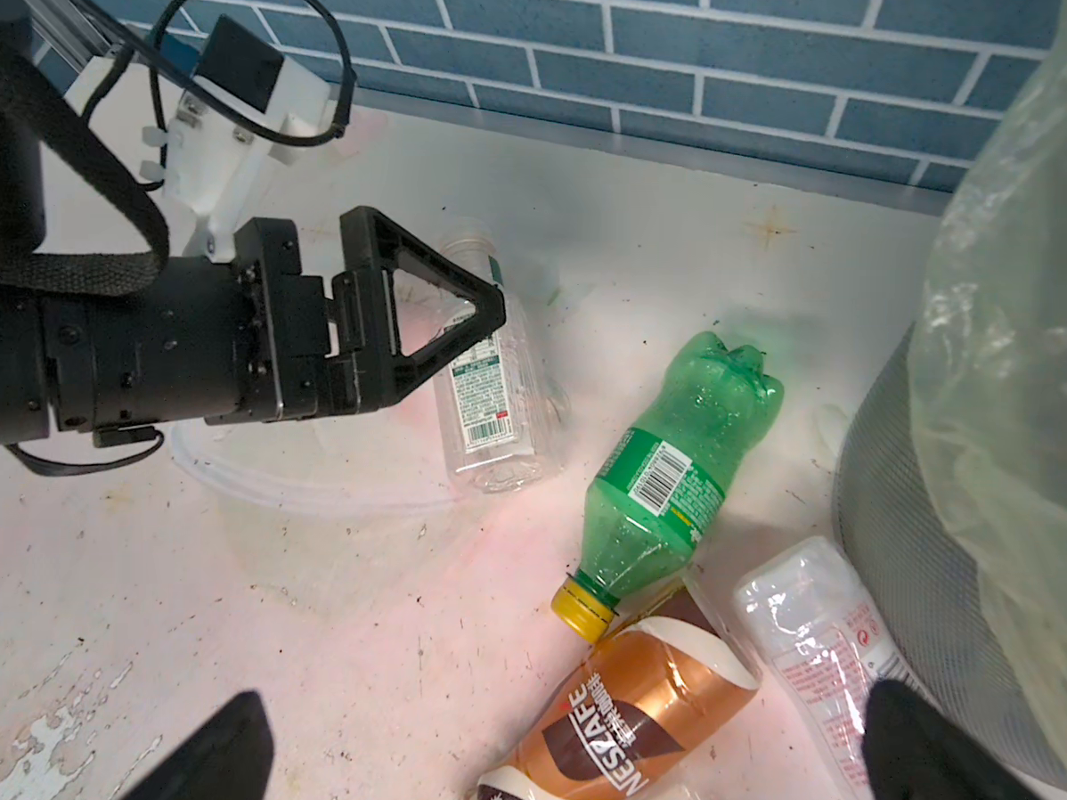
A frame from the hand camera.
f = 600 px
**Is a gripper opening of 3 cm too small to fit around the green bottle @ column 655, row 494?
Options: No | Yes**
Yes

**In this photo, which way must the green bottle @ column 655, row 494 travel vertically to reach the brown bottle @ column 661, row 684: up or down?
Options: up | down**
down

